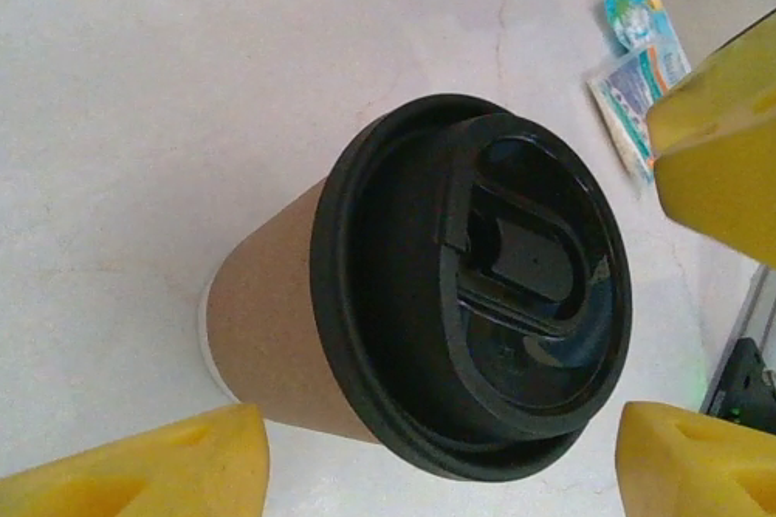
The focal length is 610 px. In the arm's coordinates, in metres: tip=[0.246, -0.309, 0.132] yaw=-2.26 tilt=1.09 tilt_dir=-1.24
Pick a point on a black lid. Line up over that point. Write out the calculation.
Black lid: at (470, 279)
Spot straight below the gripper: (361, 440)
Offset right in the image ≈ 0.014 m
Offset up in the image ≈ 0.030 m
Image right, in the arm's axes = (cos(yaw), sin(yaw)) = (cos(-2.26), sin(-2.26)) = (-0.636, -0.772)
Image up, in the arm's axes = (-sin(yaw), cos(yaw)) = (0.772, -0.636)
Move = offset right * image right + offset up * image up = 0.014 * (-0.636, -0.772) + 0.030 * (0.772, -0.636) = (0.014, -0.030) m
Goal = tip + move = (0.246, -0.309) + (0.014, -0.030) = (0.260, -0.339) m
Distance to move = sqrt(0.014^2 + (-0.030)^2) = 0.033 m
Lined up before moving (within 0.02 m)? 0.033 >= 0.02, so no
